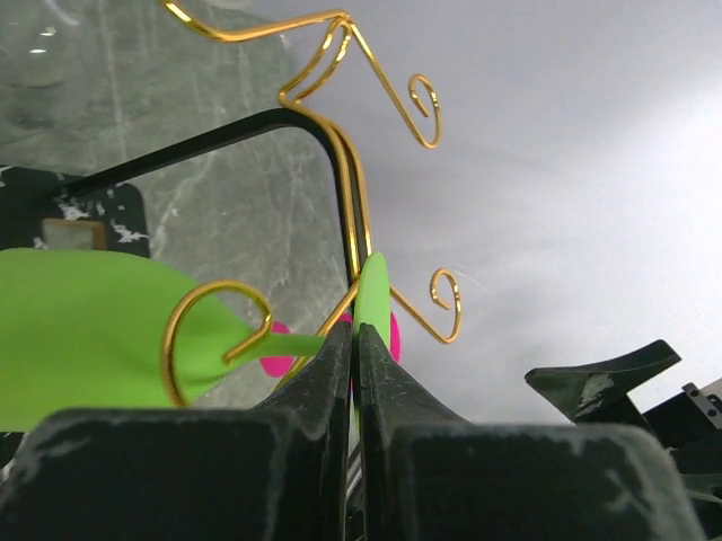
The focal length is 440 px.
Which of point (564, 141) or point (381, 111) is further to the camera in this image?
point (381, 111)

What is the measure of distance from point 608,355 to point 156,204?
70.9 centimetres

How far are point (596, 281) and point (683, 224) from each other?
14.0 centimetres

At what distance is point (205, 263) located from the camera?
513 millimetres

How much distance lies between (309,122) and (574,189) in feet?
1.798

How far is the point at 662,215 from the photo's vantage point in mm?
636

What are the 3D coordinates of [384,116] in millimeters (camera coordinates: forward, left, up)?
(744, -41, 265)

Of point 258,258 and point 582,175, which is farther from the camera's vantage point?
point 582,175

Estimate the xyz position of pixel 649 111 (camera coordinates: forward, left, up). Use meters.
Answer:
(0.601, -0.399, 0.224)

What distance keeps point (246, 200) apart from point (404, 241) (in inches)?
12.40

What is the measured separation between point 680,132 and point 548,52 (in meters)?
0.211

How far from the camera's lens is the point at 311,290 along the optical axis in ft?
2.294

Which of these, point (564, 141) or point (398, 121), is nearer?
point (564, 141)

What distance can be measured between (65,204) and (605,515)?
0.426 meters

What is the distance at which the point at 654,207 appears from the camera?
0.636m

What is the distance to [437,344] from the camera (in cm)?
84.2

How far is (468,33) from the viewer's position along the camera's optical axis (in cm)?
65.5

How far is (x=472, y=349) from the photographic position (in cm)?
81.9

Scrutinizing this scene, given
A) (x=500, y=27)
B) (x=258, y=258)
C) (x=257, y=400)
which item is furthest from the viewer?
(x=500, y=27)

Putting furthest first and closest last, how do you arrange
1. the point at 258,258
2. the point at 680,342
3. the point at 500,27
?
1. the point at 680,342
2. the point at 500,27
3. the point at 258,258

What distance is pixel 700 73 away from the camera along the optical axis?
569mm

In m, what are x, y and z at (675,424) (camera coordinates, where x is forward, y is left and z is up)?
(0.333, -0.241, -0.115)

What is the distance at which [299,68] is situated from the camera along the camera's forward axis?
778 millimetres
